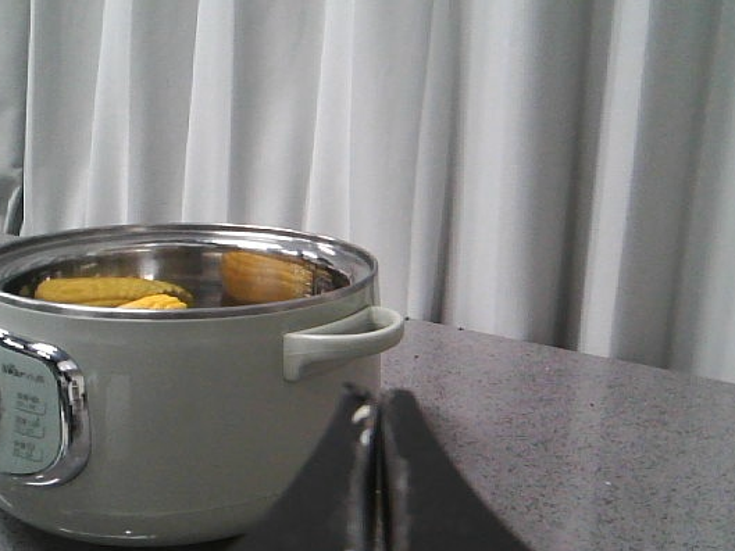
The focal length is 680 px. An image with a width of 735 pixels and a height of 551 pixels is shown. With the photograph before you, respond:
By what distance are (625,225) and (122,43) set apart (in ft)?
2.316

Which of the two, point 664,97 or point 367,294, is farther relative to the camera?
point 664,97

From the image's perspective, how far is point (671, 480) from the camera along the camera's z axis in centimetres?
46.1

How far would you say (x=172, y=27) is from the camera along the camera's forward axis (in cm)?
92.8

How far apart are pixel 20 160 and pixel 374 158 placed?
0.678m

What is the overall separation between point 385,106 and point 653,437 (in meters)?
0.440

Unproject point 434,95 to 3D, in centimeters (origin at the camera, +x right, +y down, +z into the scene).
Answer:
(7.4, -19.9, 74.3)

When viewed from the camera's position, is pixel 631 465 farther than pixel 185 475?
Yes

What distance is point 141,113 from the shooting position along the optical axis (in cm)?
94.4

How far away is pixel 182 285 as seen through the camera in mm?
530

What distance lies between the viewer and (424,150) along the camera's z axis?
755 mm

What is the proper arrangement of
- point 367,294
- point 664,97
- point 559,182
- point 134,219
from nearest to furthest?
point 367,294
point 664,97
point 559,182
point 134,219

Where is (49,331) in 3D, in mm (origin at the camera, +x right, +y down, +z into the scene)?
(-148, 26, 323)

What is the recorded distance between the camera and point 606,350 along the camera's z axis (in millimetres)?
705

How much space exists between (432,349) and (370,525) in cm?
60.6

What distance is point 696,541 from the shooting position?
39.5 cm

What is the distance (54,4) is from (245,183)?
0.423 meters

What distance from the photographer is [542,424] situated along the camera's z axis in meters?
0.535

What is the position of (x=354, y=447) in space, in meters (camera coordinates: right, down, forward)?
(-0.002, 0.023, 0.092)

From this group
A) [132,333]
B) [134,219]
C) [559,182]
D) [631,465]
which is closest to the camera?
[132,333]

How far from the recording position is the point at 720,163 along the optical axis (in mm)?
645

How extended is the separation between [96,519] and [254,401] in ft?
0.305

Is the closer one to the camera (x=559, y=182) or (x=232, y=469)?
(x=232, y=469)
